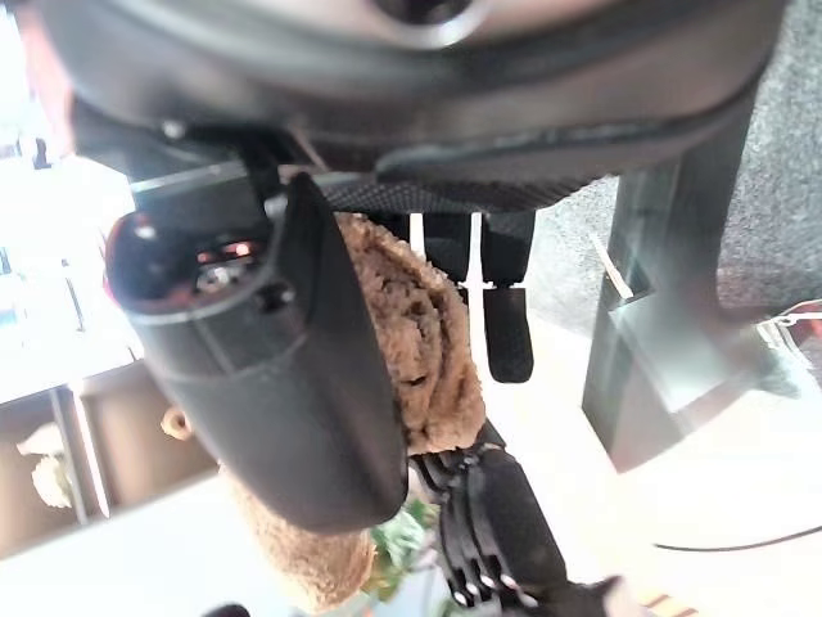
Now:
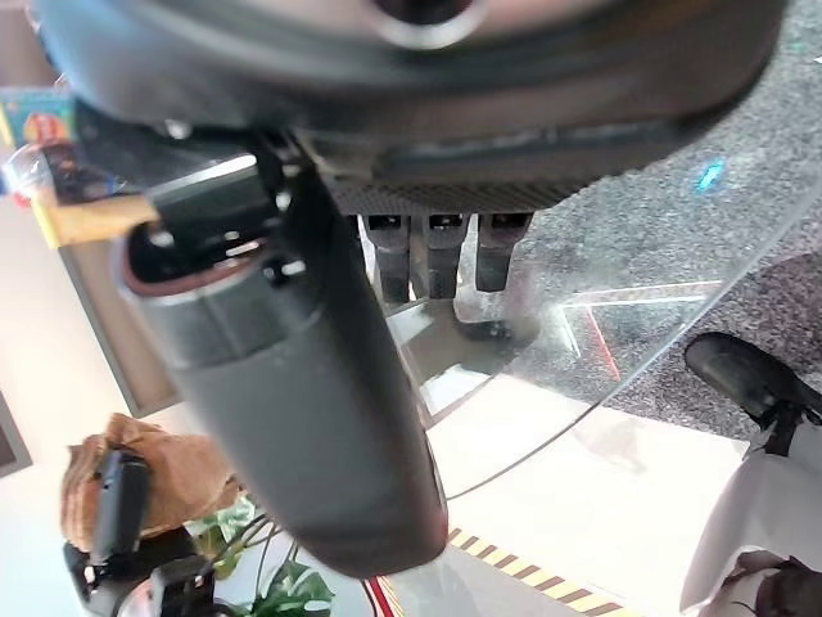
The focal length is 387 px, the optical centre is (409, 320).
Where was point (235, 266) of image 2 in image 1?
moved
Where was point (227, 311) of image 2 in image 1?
moved
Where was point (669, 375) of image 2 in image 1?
out of view
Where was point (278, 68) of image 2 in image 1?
on the gripper
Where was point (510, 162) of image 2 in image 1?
on the gripper
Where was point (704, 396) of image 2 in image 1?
out of view
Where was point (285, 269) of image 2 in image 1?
moved
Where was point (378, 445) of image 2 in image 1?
on the gripper
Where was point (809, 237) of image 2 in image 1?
out of view
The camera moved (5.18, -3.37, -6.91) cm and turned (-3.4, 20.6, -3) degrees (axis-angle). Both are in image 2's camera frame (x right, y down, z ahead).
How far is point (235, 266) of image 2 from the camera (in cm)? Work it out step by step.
Same point in image 1: it moved, so can't triangulate
Depth by eye ≈ 5.7 cm
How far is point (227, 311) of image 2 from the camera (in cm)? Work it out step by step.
Same point in image 1: it moved, so can't triangulate
Depth by eye ≈ 5.8 cm
